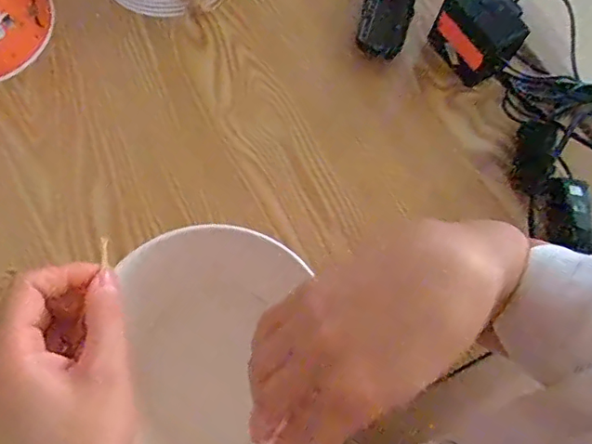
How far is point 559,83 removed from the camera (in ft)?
1.811

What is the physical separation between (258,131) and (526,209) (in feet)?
0.887

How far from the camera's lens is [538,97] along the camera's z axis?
0.564 m

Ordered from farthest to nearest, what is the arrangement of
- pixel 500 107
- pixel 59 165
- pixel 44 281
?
pixel 500 107 > pixel 59 165 > pixel 44 281

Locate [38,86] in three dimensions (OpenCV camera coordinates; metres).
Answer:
(-0.268, -0.141, 0.519)

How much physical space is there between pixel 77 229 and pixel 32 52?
7.86 inches

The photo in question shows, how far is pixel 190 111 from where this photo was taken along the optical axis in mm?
533

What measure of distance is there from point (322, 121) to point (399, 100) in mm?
86

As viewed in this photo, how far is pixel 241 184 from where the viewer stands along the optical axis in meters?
0.518

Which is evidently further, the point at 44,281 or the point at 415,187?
the point at 415,187

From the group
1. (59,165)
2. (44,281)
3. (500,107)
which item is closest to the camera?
(44,281)

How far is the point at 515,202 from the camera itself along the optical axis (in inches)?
20.65

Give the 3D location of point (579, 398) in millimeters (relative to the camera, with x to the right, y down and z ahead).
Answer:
(157, 97, 314)

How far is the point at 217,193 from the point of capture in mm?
513

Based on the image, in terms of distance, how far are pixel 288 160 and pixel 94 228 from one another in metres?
0.200

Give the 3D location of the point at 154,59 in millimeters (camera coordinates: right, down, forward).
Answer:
(-154, -177, 548)

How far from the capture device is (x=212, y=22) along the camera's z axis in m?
0.571

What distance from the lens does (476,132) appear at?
1.805 ft

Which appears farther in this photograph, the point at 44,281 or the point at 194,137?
the point at 194,137

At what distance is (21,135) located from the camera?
1.674 feet

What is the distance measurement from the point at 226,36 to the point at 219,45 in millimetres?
15

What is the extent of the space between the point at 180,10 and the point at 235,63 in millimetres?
84

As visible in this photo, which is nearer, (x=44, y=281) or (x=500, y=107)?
(x=44, y=281)
